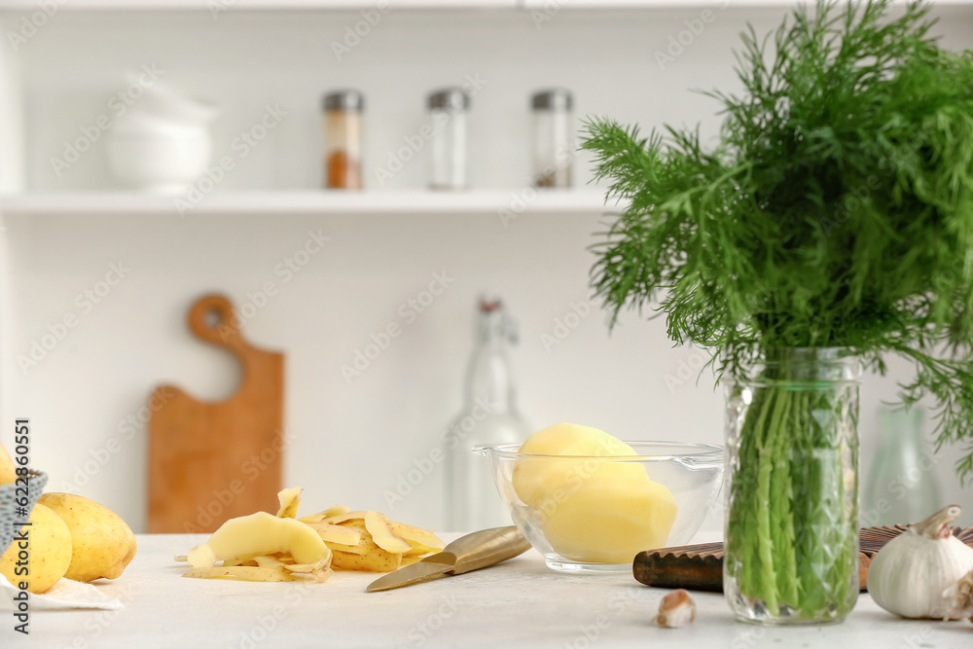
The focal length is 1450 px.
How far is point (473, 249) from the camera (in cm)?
161.1
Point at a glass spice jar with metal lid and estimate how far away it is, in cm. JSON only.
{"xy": [449, 138], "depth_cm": 152.3}
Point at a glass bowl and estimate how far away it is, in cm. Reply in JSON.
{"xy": [607, 501], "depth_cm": 78.5}
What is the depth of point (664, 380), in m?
1.618
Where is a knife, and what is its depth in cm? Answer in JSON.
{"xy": [459, 558], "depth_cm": 80.5}
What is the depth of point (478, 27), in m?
1.600
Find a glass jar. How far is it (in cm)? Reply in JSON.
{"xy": [793, 489], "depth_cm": 67.4}
